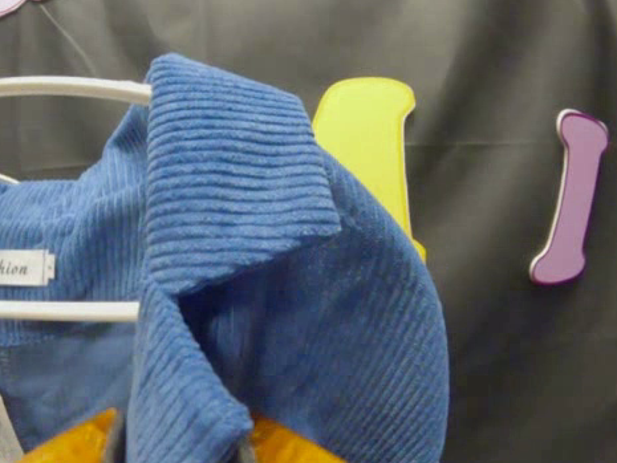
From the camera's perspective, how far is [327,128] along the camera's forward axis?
55.3 centimetres

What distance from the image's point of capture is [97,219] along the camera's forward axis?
129mm

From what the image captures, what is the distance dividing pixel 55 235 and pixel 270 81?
49.6cm

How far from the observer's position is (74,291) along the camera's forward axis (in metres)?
0.128

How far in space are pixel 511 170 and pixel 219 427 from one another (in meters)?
0.589

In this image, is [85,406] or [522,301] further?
[522,301]

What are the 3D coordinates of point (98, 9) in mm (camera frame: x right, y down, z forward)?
(-314, -433, 562)

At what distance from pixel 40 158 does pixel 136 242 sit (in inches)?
22.28

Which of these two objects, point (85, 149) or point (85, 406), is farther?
point (85, 149)

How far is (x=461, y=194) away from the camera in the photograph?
560 mm

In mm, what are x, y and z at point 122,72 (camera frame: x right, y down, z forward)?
(-264, -281, 561)

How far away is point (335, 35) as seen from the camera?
22.39 inches

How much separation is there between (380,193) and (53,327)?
0.472 meters

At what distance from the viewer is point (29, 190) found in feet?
0.482

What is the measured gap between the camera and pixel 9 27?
55.1cm

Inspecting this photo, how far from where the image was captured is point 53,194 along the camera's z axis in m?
0.145

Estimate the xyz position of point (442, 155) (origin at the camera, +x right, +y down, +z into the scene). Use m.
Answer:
(0.189, -0.115, 0.561)

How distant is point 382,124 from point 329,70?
112 millimetres

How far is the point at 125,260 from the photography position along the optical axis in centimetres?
13.1

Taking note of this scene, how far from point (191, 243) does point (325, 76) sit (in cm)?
53.1

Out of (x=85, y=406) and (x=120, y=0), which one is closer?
(x=85, y=406)
